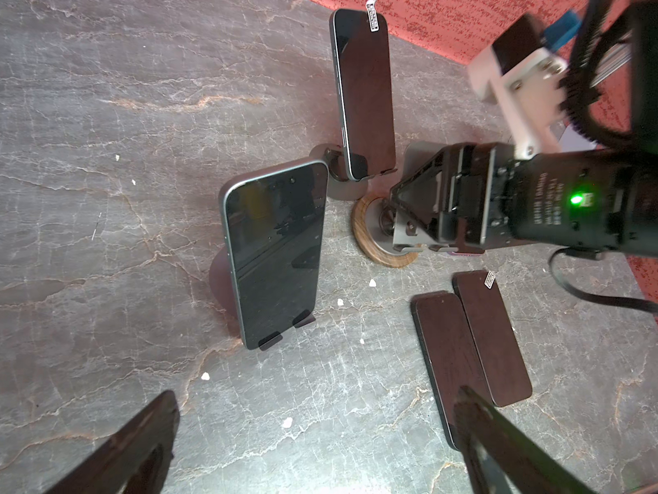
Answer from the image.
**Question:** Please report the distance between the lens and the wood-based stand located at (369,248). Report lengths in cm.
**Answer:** About 32.7cm.

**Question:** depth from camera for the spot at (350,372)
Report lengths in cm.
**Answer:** About 27.8cm.

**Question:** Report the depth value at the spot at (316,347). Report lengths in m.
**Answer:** About 0.273m.

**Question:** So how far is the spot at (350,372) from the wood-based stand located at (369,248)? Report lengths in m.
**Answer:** About 0.127m.

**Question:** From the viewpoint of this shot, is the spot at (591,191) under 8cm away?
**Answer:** No.

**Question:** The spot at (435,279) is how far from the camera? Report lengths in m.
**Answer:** About 0.365m.

